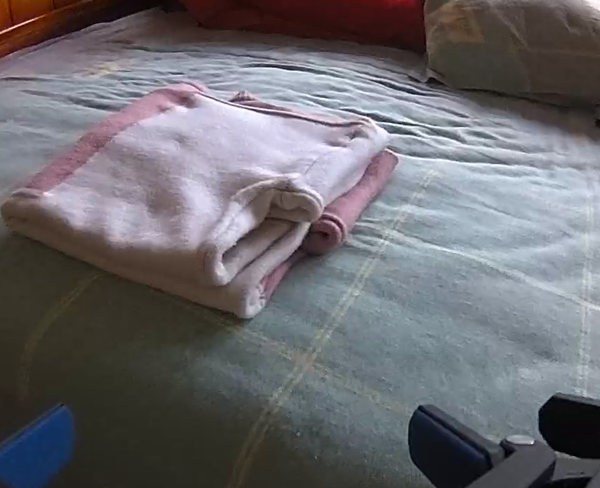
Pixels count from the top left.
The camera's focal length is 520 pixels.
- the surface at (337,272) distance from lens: 347 mm
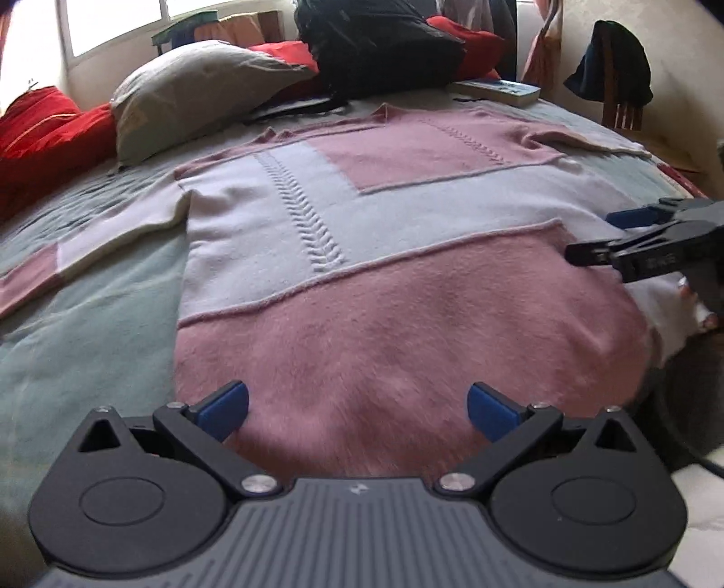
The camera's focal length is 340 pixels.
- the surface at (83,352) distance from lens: 176 mm
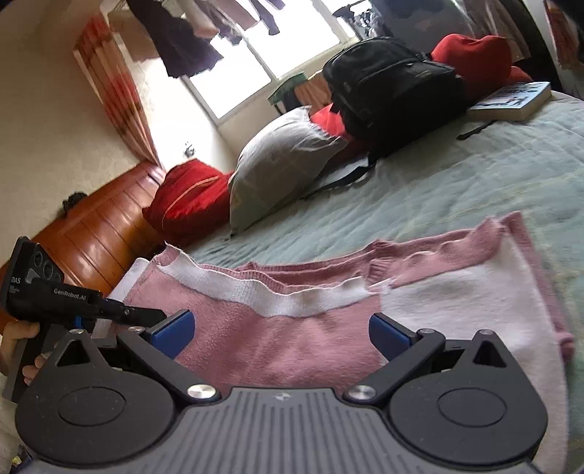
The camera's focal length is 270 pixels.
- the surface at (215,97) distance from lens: 2479 mm
